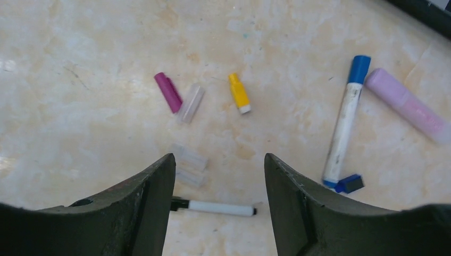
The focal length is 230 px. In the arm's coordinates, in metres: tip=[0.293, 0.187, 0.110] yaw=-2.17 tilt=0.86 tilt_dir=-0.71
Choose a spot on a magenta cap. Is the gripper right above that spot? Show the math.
Magenta cap: pixel (166, 86)
Spot straight below the gripper: (209, 148)
Offset right in the picture ≈ -0.042 m
Offset up in the picture ≈ 0.062 m
Picture right, in the arm's axes = (cos(yaw), sin(yaw)) = (cos(-2.17), sin(-2.17)) = (-0.564, -0.826)
Picture up, in the arm's axes = (-sin(yaw), cos(yaw)) = (0.826, -0.564)
Move = offset right * picture right + offset up * picture up = -0.042 * (-0.564, -0.826) + 0.062 * (0.826, -0.564) = (0.075, 0.000) m
Goal = tip + move = (0.293, 0.187) + (0.075, 0.000) = (0.368, 0.187) m
Distance to move = sqrt(0.075^2 + 0.000^2) = 0.075 m
Lined up (within 0.02 m)? 0.075 >= 0.02, so no
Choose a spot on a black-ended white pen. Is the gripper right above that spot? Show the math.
Black-ended white pen: pixel (179, 202)
Spot straight below the gripper: (209, 148)
Offset right in the picture ≈ -0.030 m
Offset up in the picture ≈ -0.054 m
Picture right, in the arm's axes = (cos(yaw), sin(yaw)) = (cos(-2.17), sin(-2.17)) = (-0.564, -0.826)
Picture up, in the arm's axes = (-sin(yaw), cos(yaw)) = (0.826, -0.564)
Move = offset right * picture right + offset up * picture up = -0.030 * (-0.564, -0.826) + (-0.054) * (0.826, -0.564) = (-0.028, 0.055) m
Goal = tip + move = (0.293, 0.187) + (-0.028, 0.055) = (0.265, 0.242) m
Distance to move = sqrt((-0.028)^2 + 0.055^2) = 0.062 m
Lined up (within 0.02 m)? 0.062 >= 0.02, so no
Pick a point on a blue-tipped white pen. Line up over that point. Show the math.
Blue-tipped white pen: pixel (360, 62)
Spot straight below the gripper: (209, 148)
Offset right in the picture ≈ 0.160 m
Offset up in the picture ≈ 0.091 m
Picture right, in the arm's axes = (cos(yaw), sin(yaw)) = (cos(-2.17), sin(-2.17)) = (-0.564, -0.826)
Picture up, in the arm's axes = (-sin(yaw), cos(yaw)) = (0.826, -0.564)
Move = offset right * picture right + offset up * picture up = 0.160 * (-0.564, -0.826) + 0.091 * (0.826, -0.564) = (-0.015, -0.183) m
Goal = tip + move = (0.293, 0.187) + (-0.015, -0.183) = (0.278, 0.004) m
Distance to move = sqrt((-0.015)^2 + (-0.183)^2) = 0.184 m
Lined up before the move (within 0.02 m)? 0.184 >= 0.02, so no
